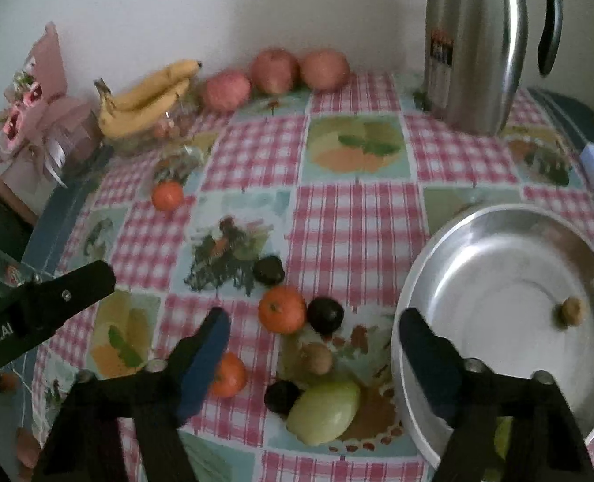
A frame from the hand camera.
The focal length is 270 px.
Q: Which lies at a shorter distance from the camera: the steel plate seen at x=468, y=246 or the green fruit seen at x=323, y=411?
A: The nearer one is the green fruit.
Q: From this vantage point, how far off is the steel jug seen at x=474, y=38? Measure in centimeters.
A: It's 16.8 centimeters away.
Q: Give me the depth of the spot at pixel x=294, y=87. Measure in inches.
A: Close to 14.8 inches.
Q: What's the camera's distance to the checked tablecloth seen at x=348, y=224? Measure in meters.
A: The camera is 0.238 meters from the checked tablecloth seen at x=348, y=224.
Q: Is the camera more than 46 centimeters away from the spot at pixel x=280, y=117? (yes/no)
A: No.
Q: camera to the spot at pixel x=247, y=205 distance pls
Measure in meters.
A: Estimated at 0.278 meters.
